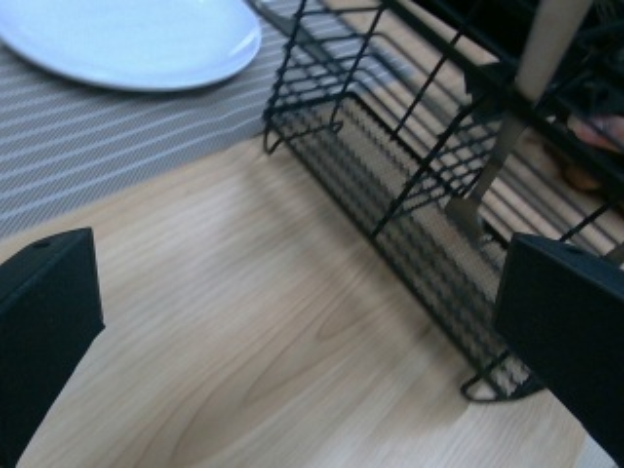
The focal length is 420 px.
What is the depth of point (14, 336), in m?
0.063
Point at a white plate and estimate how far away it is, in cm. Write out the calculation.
Position in the image: (123, 43)
Opposite edges: (8, 45), (258, 45)
Apparent size = 258 − 8 = 250 px
Actual size ≈ 17.4 cm
Depth = focal length × actual size / apparent size = 420 × 17.4 / 250 = 29.2 cm
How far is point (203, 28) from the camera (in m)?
0.352
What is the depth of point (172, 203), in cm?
24.3
